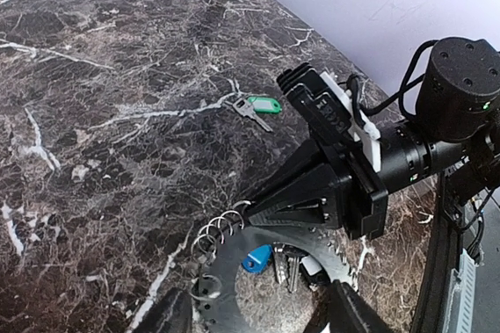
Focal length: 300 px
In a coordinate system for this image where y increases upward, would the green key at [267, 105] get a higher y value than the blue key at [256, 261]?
Yes.

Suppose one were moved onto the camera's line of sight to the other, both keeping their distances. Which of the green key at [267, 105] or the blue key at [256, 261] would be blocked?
The green key.

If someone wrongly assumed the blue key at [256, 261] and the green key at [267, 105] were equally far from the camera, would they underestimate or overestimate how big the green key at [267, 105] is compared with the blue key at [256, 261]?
Underestimate.

